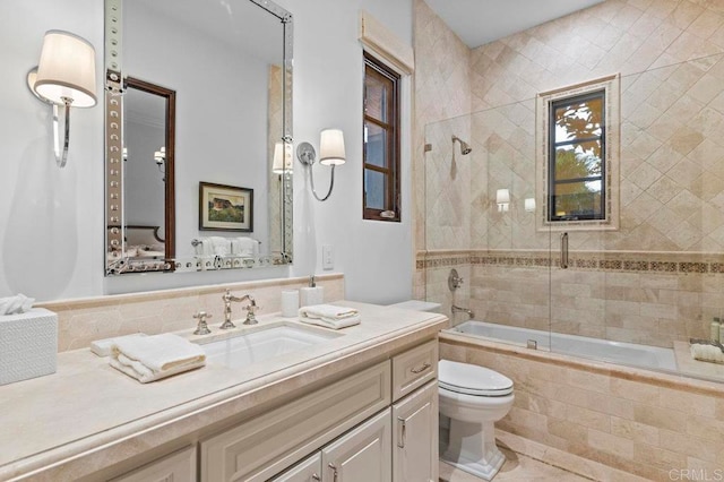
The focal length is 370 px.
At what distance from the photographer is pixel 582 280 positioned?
279 cm

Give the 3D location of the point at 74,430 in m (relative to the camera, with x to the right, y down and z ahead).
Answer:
(-0.48, 0.32, 0.62)

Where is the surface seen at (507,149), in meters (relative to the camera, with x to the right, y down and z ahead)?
(1.21, -0.75, 3.06)

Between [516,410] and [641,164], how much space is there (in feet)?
6.46

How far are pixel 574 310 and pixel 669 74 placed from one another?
180cm

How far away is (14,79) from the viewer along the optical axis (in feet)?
3.34

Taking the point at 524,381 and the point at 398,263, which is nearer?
the point at 524,381

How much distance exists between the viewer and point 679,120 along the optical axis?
2561mm

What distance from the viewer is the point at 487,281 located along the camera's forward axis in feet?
10.3

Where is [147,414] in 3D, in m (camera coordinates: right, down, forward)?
(-0.39, 0.32, 0.68)

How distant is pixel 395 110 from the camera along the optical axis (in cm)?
267

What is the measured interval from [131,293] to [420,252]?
1976 millimetres

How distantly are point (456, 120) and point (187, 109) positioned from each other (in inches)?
90.2

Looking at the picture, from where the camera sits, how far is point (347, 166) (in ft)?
7.06

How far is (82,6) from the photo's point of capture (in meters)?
1.15

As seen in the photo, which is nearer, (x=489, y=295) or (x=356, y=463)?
(x=356, y=463)

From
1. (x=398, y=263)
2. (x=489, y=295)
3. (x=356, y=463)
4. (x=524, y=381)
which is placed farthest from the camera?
(x=489, y=295)

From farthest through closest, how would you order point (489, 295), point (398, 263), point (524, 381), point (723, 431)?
point (489, 295) → point (398, 263) → point (524, 381) → point (723, 431)

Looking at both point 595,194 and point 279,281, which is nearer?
point 279,281

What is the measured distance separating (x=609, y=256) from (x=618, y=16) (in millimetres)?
1869

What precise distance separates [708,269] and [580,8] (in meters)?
2.21

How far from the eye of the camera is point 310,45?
6.23 feet

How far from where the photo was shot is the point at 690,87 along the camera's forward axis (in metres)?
2.54
